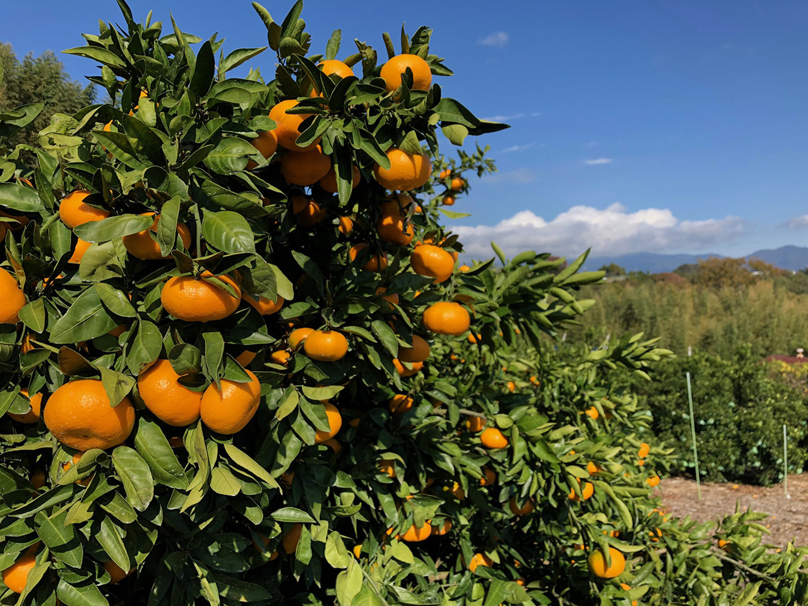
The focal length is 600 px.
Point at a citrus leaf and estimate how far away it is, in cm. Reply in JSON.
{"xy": [159, 455], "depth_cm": 51.7}
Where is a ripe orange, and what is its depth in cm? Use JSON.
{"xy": [88, 416], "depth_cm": 49.7}
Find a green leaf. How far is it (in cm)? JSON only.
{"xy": [112, 227], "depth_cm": 49.5}
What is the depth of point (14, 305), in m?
0.56
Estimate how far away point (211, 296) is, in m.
0.50
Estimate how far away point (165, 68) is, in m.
0.63
